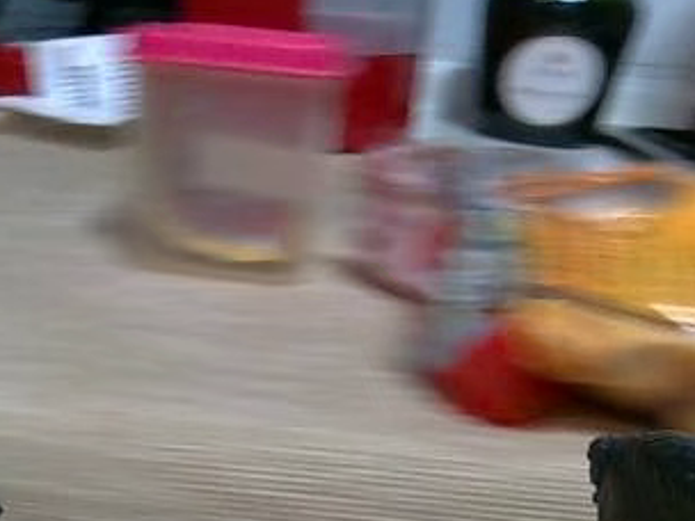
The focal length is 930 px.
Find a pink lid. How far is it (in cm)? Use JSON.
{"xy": [165, 42], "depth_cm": 24.2}
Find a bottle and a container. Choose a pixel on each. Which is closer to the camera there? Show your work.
Bottle: at (563, 12), depth ≈ 56.1 cm
Container: at (243, 103), depth ≈ 24.4 cm
Comparison: 24.4 < 56.1
Closer to the camera: container
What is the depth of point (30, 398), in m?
0.190
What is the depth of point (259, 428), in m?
0.185
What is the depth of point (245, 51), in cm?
23.9
